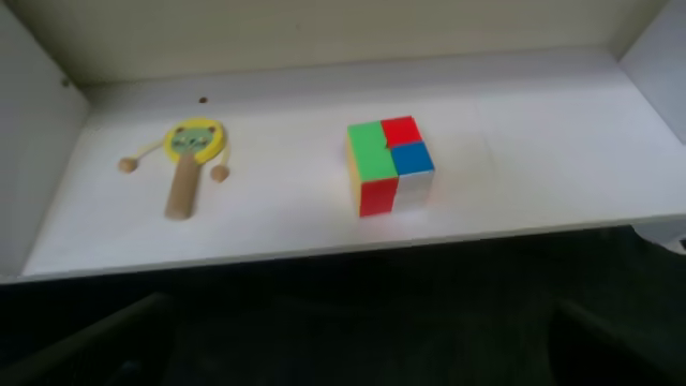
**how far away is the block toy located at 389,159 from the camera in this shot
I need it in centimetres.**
The camera sees the block toy located at 389,159 at a depth of 23.9 centimetres.

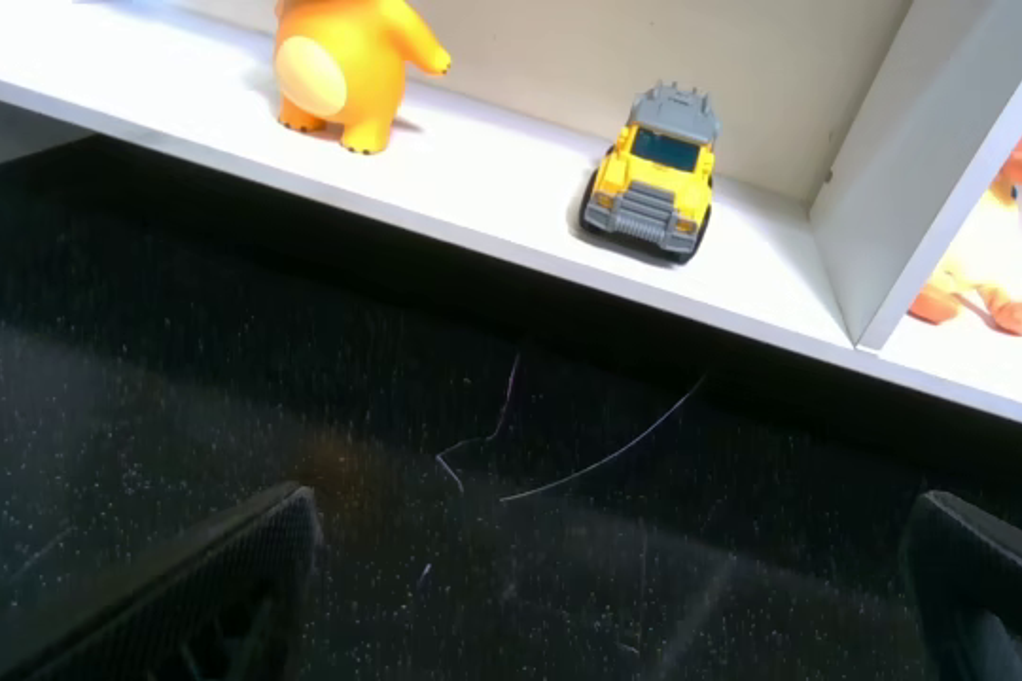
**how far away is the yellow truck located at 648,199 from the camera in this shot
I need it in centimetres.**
The camera sees the yellow truck located at 648,199 at a depth of 29.2 centimetres.

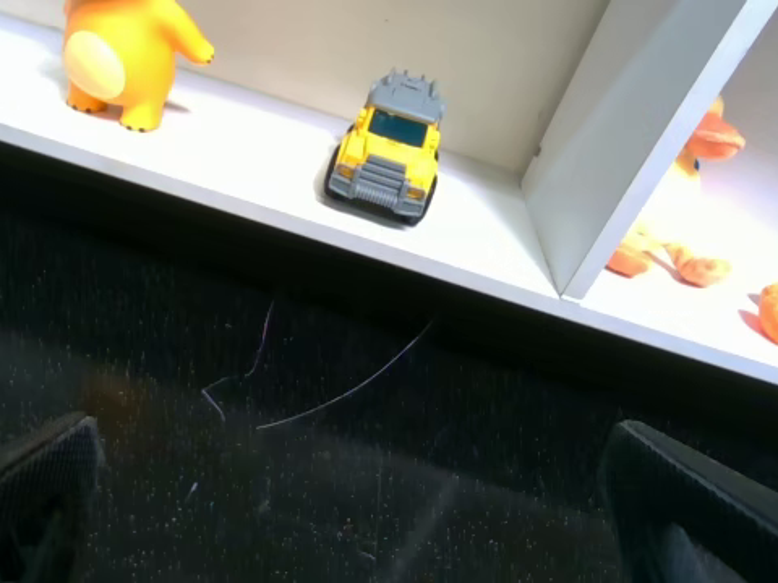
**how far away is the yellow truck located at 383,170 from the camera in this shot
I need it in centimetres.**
The camera sees the yellow truck located at 383,170 at a depth of 29.1 centimetres.

